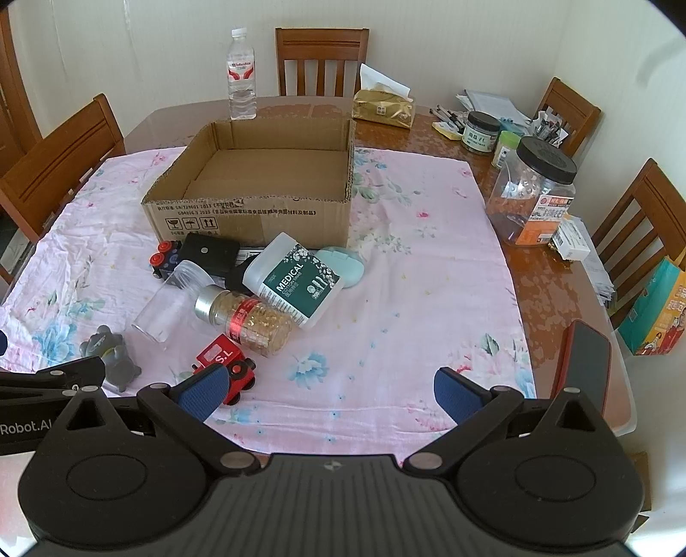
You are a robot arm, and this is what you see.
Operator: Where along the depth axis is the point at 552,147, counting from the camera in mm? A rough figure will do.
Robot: 338
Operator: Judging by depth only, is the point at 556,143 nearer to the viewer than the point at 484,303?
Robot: No
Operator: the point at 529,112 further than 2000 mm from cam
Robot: No
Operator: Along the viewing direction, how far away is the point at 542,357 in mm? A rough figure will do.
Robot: 306
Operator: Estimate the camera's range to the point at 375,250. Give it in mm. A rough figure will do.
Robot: 388
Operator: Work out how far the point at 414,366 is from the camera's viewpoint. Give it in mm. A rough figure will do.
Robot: 300
